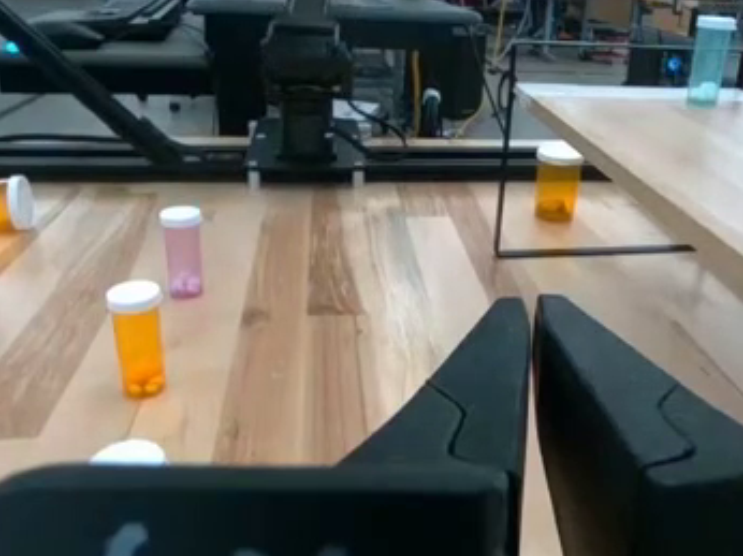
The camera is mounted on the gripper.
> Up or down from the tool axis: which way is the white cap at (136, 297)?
down
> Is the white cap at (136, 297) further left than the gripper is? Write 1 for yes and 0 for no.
1
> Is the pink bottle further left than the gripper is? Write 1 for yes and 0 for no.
1
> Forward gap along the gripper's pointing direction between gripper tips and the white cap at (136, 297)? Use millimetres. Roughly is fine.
230
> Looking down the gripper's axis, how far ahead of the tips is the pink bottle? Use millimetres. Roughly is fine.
342
